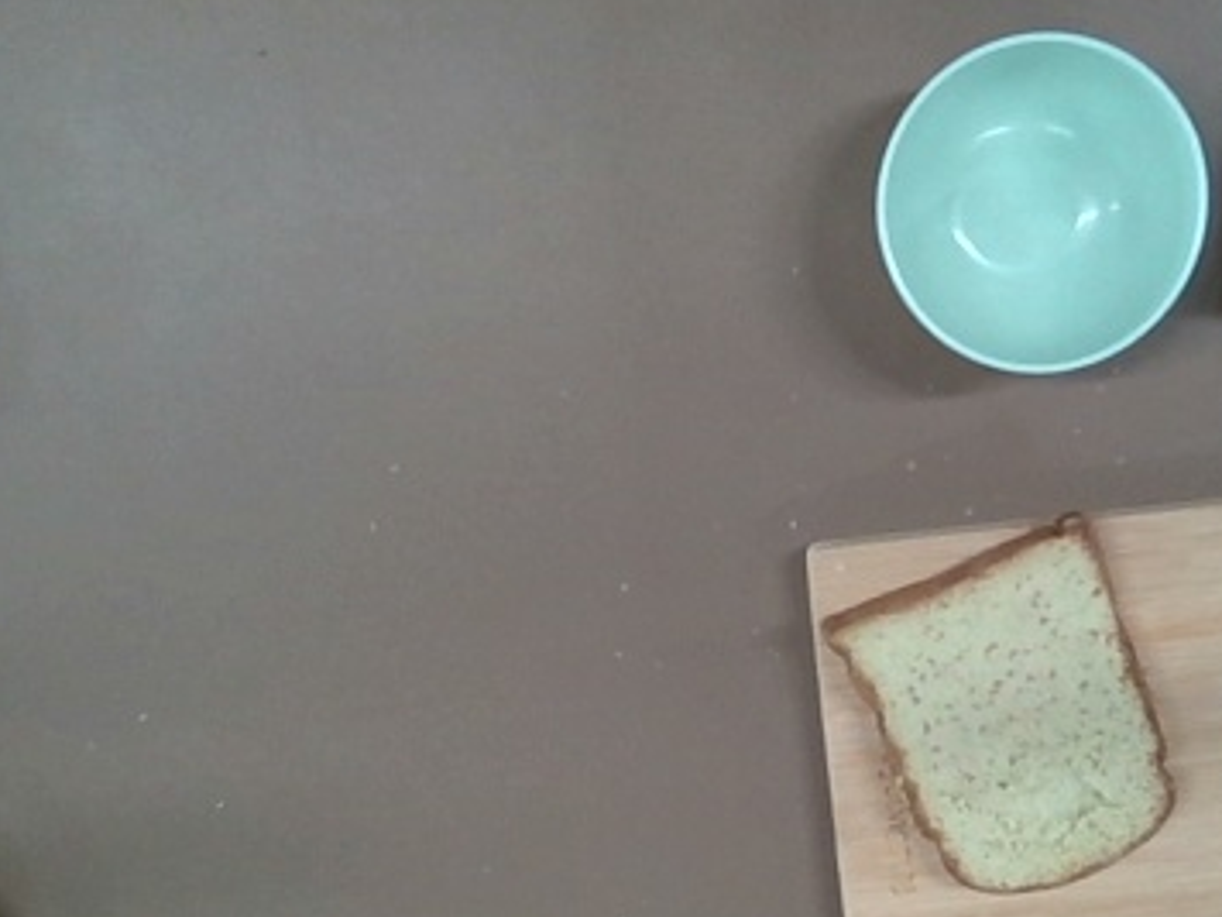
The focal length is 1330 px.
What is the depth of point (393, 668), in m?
0.568
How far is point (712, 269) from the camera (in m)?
0.537
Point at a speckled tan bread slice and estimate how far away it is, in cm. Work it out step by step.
Location: (997, 671)
Endpoints: (898, 771), (1141, 666)
Size in the image = √((1141 - 898)² + (771 - 666)²) = 265 px
Physical size ≈ 10.8 cm
Distance = focal length · physical size / size in the image = 1330 · 10.8 / 265 = 54.2 cm
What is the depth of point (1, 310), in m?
0.537
